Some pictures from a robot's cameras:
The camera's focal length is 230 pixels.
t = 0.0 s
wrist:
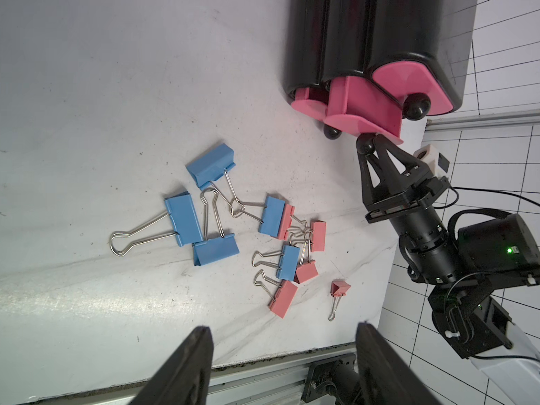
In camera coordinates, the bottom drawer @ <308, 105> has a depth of 324 millimetres.
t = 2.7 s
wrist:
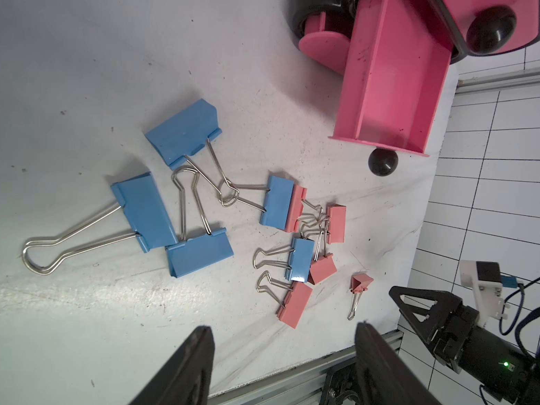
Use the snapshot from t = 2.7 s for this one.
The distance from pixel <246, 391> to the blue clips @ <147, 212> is 250 millimetres.
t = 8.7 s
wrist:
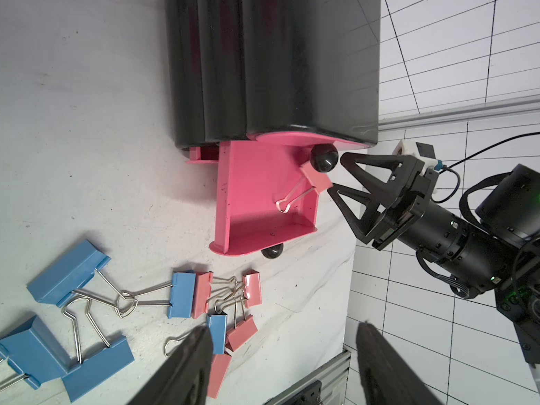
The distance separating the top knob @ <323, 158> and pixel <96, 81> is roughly 228 millimetres.
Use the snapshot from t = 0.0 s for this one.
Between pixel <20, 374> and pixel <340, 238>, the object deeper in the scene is pixel <340, 238>.
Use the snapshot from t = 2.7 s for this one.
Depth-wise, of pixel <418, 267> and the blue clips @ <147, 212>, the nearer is the blue clips @ <147, 212>.
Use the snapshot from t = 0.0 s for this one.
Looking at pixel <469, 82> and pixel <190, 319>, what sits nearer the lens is pixel <190, 319>.
